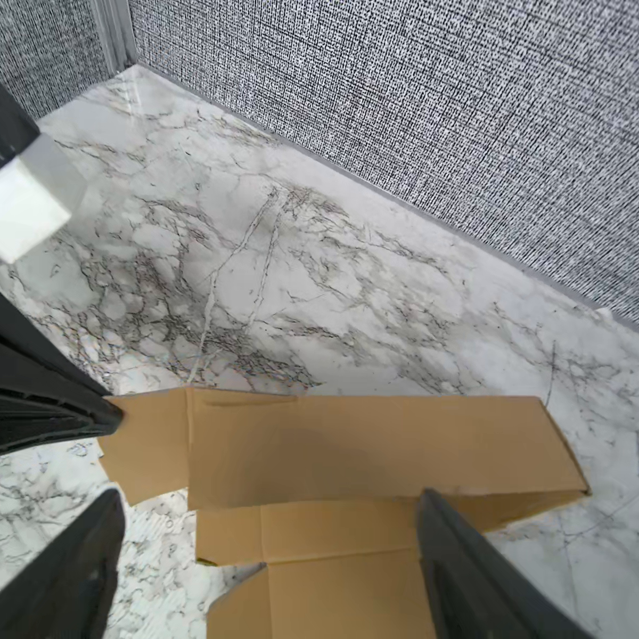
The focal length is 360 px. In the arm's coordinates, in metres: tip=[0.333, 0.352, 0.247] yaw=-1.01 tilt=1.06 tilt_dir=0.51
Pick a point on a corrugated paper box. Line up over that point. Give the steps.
Corrugated paper box: at (307, 475)
Going straight down, the gripper lands at: (244, 543)
Offset right in the picture ≈ 0.024 m
Offset up in the picture ≈ 0.021 m
Picture right, in the arm's axes = (cos(yaw), sin(yaw)) = (cos(-1.01), sin(-1.01)) = (0.532, -0.847)
Picture up, in the arm's axes = (-sin(yaw), cos(yaw)) = (0.847, 0.532)
Move = offset right · picture right + offset up · picture up = 0.024 · (0.532, -0.847) + 0.021 · (0.847, 0.532) = (0.031, -0.009) m
Target = tip + move = (0.333, 0.352) + (0.031, -0.009) = (0.364, 0.343) m
Distance to move = √(0.031² + (-0.009)²) = 0.032 m
Lined up to begin with (within 0.02 m)? 0.032 ≥ 0.02, so no
